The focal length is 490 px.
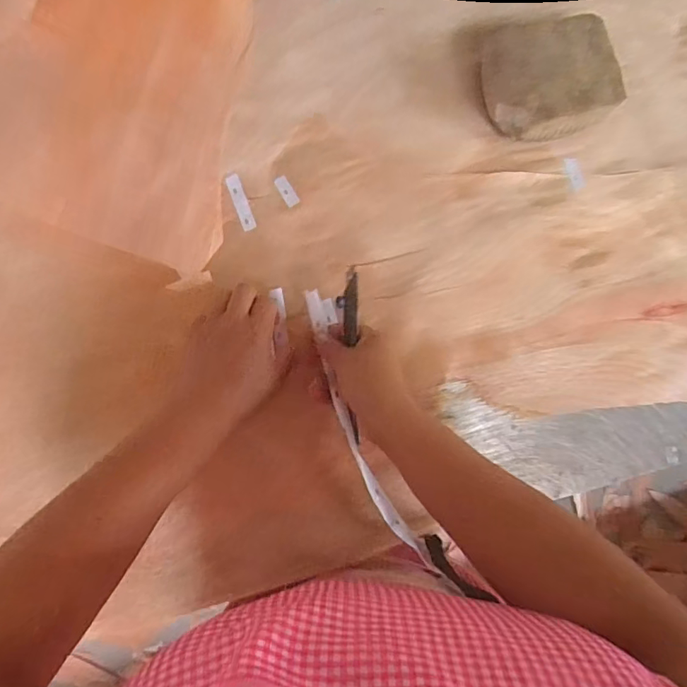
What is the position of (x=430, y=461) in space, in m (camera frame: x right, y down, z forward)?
(0.066, 0.090, 0.371)

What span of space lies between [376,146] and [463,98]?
0.102m

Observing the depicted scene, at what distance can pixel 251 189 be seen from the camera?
49.0cm

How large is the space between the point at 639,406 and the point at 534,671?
367mm

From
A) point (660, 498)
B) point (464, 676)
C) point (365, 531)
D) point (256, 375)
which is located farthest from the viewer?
point (660, 498)

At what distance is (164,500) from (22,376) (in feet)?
0.725

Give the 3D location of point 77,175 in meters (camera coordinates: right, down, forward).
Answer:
(-0.265, -0.167, 0.490)

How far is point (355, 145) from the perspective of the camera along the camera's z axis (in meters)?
0.501

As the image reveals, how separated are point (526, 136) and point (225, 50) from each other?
1.046ft

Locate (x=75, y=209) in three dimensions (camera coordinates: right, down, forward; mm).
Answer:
(-262, -131, 483)

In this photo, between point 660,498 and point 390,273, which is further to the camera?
point 660,498

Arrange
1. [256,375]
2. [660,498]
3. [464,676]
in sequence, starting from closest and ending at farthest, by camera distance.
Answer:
[464,676] → [256,375] → [660,498]

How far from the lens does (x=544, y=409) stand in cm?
49.0

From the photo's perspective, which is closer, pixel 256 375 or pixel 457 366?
pixel 256 375

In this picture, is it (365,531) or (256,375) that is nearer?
(256,375)

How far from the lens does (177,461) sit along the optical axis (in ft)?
1.200

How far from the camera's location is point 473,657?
0.714ft

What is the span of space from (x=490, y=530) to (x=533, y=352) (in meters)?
0.212

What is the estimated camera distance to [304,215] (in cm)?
49.1

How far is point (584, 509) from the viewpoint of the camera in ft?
4.341

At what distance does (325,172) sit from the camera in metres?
0.497

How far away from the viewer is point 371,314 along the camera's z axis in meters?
0.481

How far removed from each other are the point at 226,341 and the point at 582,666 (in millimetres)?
312
